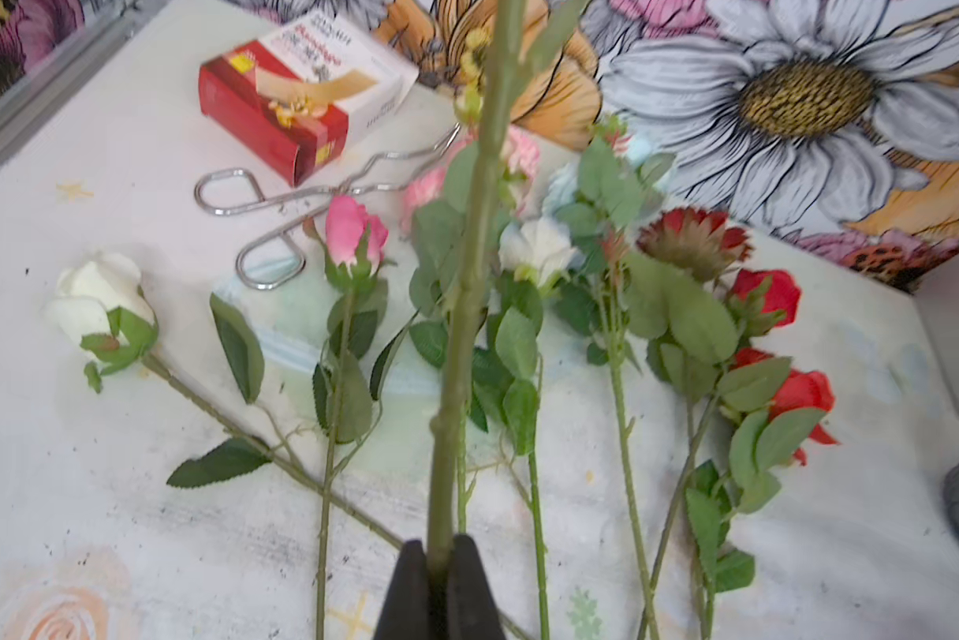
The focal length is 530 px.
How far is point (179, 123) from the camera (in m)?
0.427
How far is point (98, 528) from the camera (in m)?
0.274
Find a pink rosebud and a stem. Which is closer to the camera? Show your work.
Pink rosebud: pixel (352, 225), depth ≈ 36.7 cm
Stem: pixel (614, 275), depth ≈ 43.8 cm
Depths: 36.7 < 43.8
Answer: pink rosebud
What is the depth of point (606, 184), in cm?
44.9
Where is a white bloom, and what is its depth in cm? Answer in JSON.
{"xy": [788, 110], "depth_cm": 49.8}
